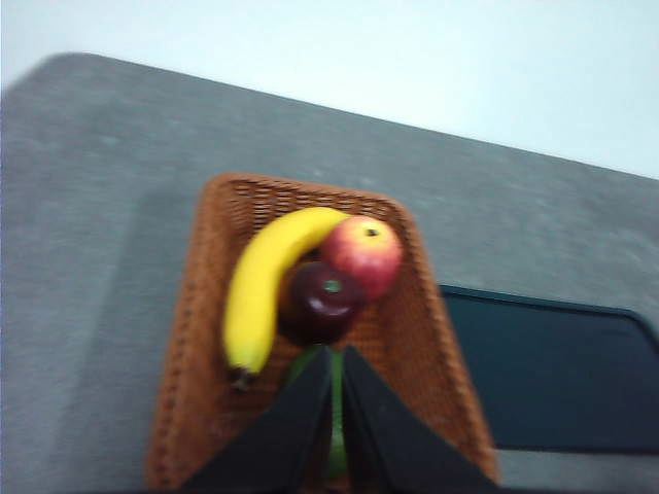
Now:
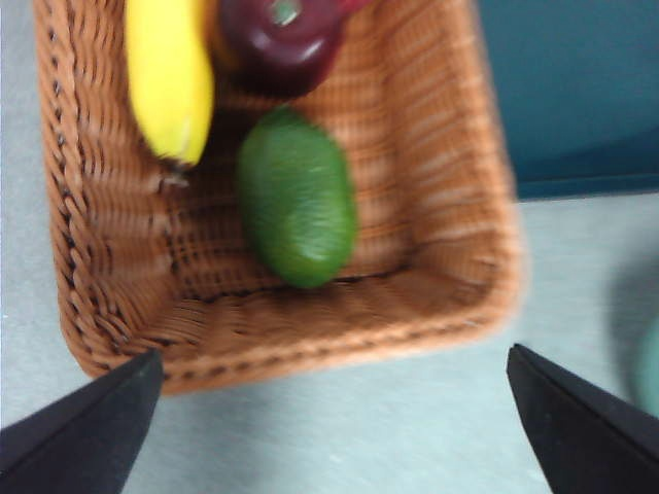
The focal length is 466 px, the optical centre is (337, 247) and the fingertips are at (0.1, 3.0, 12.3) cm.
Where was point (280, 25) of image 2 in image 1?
[327, 293]
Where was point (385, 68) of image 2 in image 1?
[386, 340]
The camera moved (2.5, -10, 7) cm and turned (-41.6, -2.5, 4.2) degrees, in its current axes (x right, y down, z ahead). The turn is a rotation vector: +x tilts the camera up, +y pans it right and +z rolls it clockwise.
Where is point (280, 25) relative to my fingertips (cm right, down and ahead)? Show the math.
Match in image 1: (327, 293)
Lens distortion: small
With the camera's turn undone = (327, 293) rotated by (41.6, 2.5, -4.2) degrees = (338, -91)
Disparity in y = -91 - 25 = -116 px
Pixels from centre = -91 - 247 = -338 px
Depth = (focal length · move down - pixels from centre · move ahead) / disparity = (466 · (-10) - (-338) · 7) / (-116) = (-4660 - (-2366)) / (-116) = -2294 / (-116) = 19.8 cm
Right of the camera = (x - centre x) · depth / focal length = (280 - 337) · 19.8 / 466 = -2.4 cm
Down from the camera = (y - centre y) · depth / focal length = (25 - 247) · 19.8 / 466 = -9.4 cm
From the fingertips = (right, down, depth) - fingertips = (-2.4, -9.4, 19.8) - (0.1, 3.0, 12.3) = (-2.5, -12.4, 7.5) cm
Between the fingers? no
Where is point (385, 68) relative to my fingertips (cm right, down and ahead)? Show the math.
Match in image 1: (386, 340)
Lens distortion: small
With the camera's turn undone = (386, 340) rotated by (41.6, 2.5, -4.2) degrees = (409, -32)
Disparity in y = -32 - 68 = -100 px
Pixels from centre = -32 - 247 = -279 px
Depth = (focal length · move down - pixels from centre · move ahead) / disparity = (466 · (-10) - (-279) · 7) / (-100) = (-4660 - (-1953)) / (-100) = -2707 / (-100) = 27.1 cm
Right of the camera = (x - centre x) · depth / focal length = (385 - 337) · 27.1 / 466 = 2.8 cm
Down from the camera = (y - centre y) · depth / focal length = (68 - 247) · 27.1 / 466 = -10.4 cm
From the fingertips = (right, down, depth) - fingertips = (2.8, -10.4, 27.1) - (0.1, 3.0, 12.3) = (2.7, -13.4, 14.8) cm
Between the fingers? no
